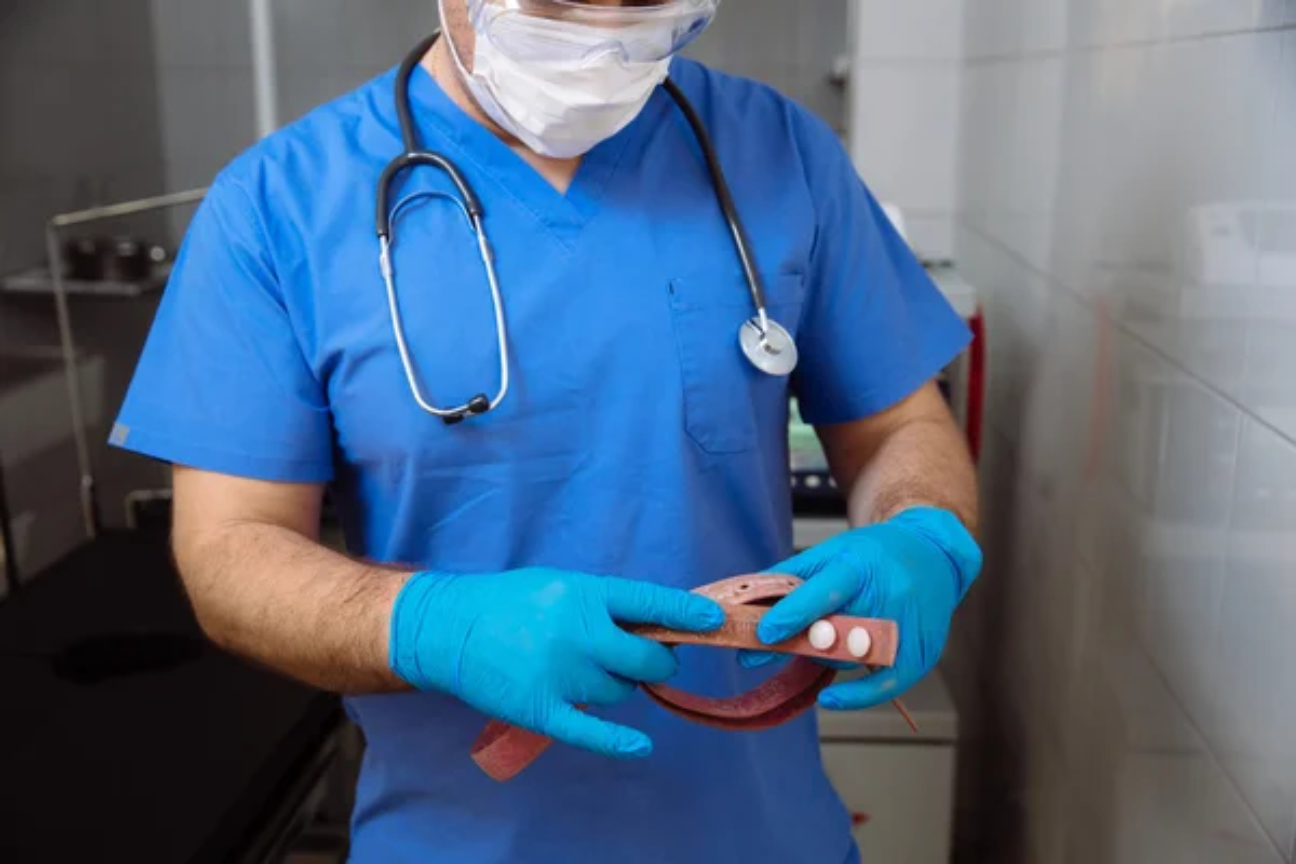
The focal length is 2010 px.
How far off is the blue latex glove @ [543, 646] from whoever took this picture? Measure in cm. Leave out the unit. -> 121.0
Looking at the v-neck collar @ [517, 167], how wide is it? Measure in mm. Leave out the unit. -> 141
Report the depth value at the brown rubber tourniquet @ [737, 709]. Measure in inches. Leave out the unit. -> 50.7
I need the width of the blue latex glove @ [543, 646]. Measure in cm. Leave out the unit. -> 9.5
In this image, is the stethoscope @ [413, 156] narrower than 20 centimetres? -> No
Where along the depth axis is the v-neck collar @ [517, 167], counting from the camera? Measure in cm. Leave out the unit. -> 138.8
